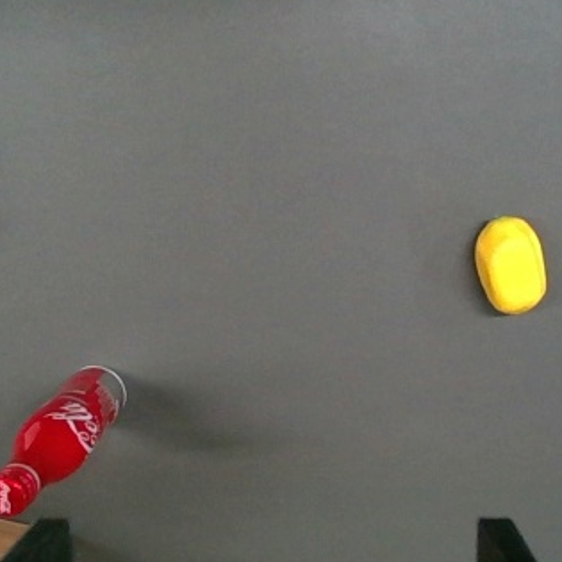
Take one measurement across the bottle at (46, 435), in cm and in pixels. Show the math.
Actual span ≈ 5.1 cm
Opposite edges: (29, 418), (77, 466)
Apparent span = √((77 − 29)² + (466 − 418)²) = 68 px
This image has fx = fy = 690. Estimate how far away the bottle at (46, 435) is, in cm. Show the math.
Depth = focal length × actual span ÷ apparent span = 690 × 5.1 ÷ 68 = 51.7 cm
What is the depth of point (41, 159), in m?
0.563
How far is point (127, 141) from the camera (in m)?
0.562
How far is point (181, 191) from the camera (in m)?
0.571
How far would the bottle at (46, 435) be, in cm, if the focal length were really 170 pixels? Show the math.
Depth = focal length × actual span ÷ apparent span = 170 × 5.1 ÷ 68 = 12.7 cm
